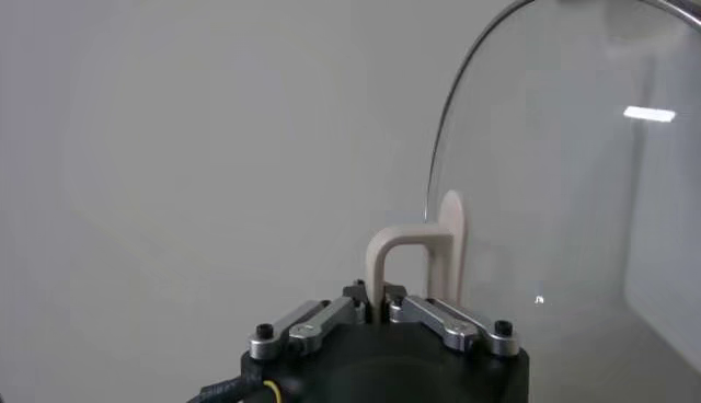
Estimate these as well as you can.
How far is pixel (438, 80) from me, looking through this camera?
Around 54.2 cm.
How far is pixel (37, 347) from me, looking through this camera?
Around 85.0 cm.
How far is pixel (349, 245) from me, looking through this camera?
Around 65.2 cm.
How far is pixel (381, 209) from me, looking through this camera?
Around 62.1 cm.
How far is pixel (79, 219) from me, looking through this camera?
Around 72.2 cm.
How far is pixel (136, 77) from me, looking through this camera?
Around 62.4 cm.
